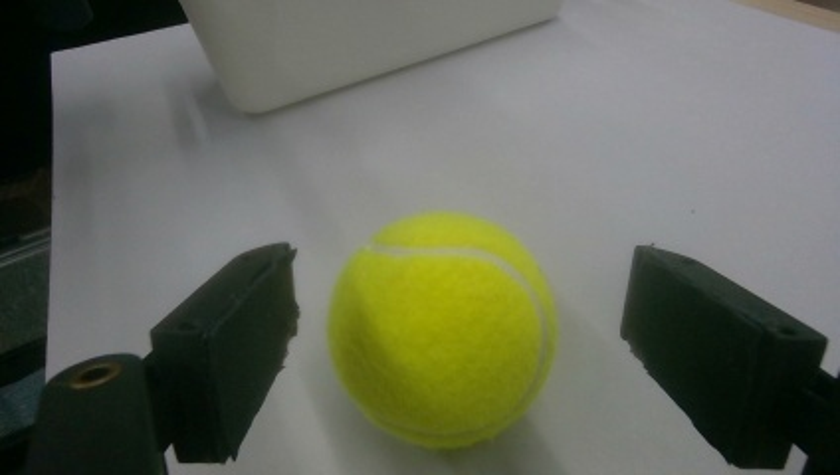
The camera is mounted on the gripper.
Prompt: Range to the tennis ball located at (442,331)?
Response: Its depth is about 3.9 in.

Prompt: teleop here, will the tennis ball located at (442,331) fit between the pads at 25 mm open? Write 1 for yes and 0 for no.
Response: 0

